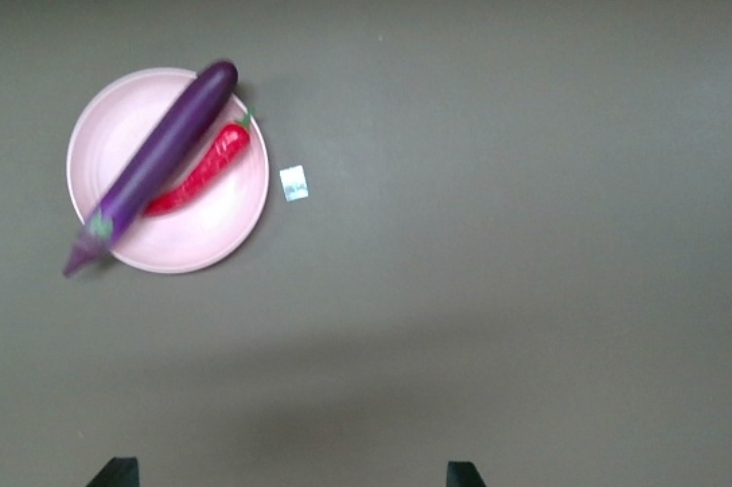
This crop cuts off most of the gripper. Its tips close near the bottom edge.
(1) Along the approach direction, how far is the red chili pepper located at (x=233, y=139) past the fingertips? In centimetres, please.
Solution: 35.5cm
(2) Compute the x-y correction (gripper frame, no approach) needed to point the gripper at the red chili pepper. In centimetres, please.
Solution: left: 8.2cm / up: 16.2cm
(3) Which ways, and how much each, should the gripper shift so its fingertips land on the small pale square scrap? In centimetres, please.
Solution: left: 2.7cm / up: 12.9cm / forward: 38.7cm
(4) how far left right up down to get on the pink plate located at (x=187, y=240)
In centimetres, please.
Solution: left: 13.5cm / up: 6.4cm
(5) Compute the left/right, up/down and forward/back components of the move to the purple eggplant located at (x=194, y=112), in the hand frame. In centimetres, please.
Solution: left: 11.5cm / up: 18.3cm / forward: 33.6cm
(6) From this vantage point, how far off is the pink plate? In centimetres, please.
Solution: 53.4cm
